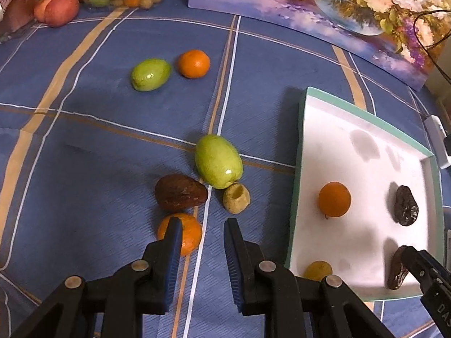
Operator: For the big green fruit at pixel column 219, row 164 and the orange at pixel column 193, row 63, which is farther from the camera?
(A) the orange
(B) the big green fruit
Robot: (A)
